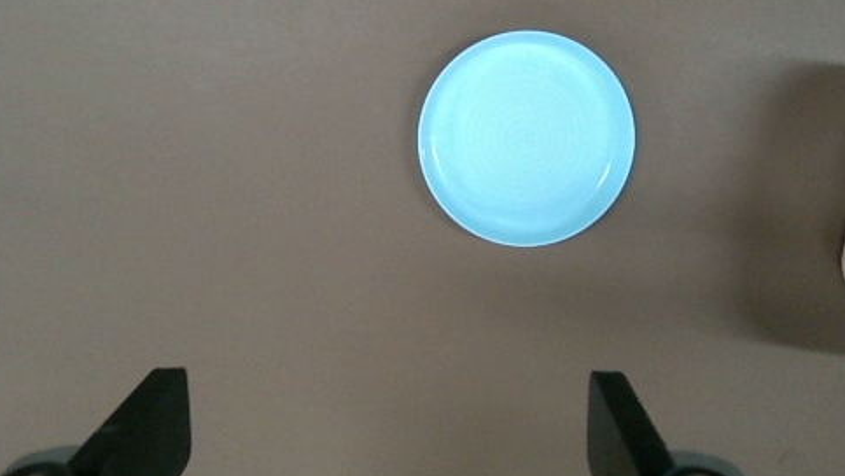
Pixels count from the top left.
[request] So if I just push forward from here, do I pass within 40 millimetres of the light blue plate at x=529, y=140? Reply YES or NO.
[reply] NO.
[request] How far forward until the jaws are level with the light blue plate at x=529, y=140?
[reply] 0.433 metres.
